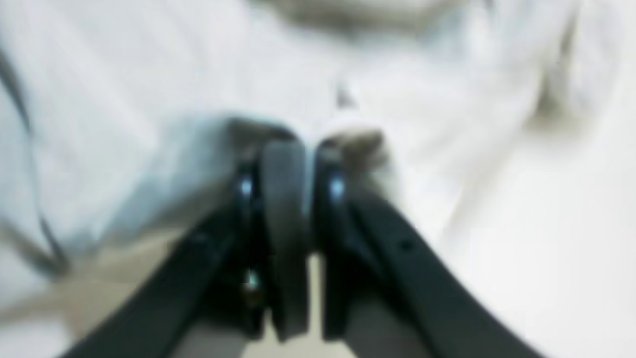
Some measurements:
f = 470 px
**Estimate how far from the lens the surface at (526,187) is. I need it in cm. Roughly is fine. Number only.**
28

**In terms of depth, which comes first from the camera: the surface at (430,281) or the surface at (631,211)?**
surface at (430,281)

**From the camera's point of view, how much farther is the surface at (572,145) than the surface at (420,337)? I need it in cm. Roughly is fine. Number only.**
23

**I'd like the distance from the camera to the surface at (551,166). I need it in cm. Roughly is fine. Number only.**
29

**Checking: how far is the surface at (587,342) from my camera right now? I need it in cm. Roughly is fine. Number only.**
27

